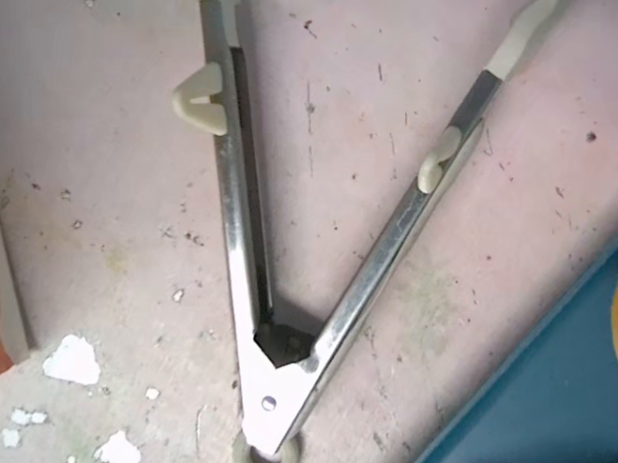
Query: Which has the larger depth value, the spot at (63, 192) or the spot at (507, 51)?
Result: the spot at (63, 192)
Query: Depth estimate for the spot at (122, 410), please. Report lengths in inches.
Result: around 9.9 inches
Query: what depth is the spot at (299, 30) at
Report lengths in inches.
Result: around 8.4 inches
